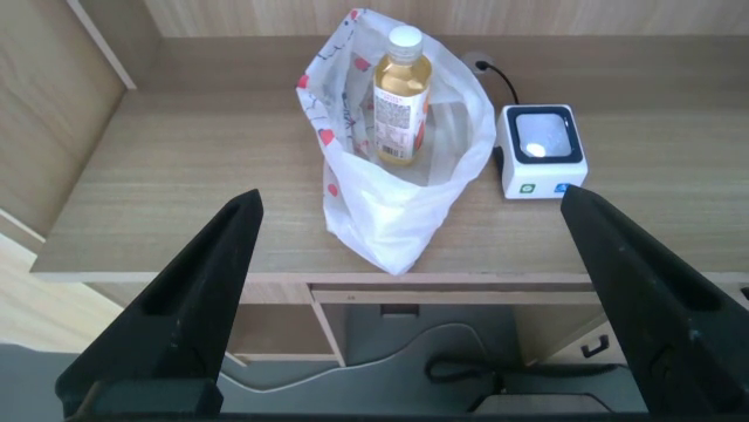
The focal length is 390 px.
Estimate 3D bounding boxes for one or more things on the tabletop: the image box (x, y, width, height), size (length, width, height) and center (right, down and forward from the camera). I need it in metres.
- white scanner box: [495, 104, 92, 95], [0.107, 0.099, 0.068], [0.206, -0.071, 0.508] m

